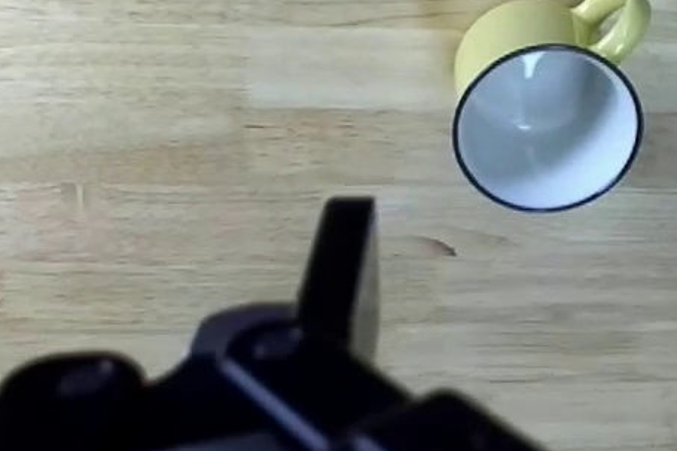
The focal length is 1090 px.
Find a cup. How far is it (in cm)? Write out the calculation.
Position in the image: (548, 115)
Edges: (547, 211), (553, 1)
Span in the image = sqrt((553 - 547)**2 + (211 - 1)**2) = 210 px
Physical span ~ 11.3 cm
Distance = focal length * physical span / span in the image = 1090 * 11.3 / 210 = 58.7 cm
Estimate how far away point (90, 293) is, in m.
0.674
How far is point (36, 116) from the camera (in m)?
0.619
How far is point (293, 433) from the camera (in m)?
0.103
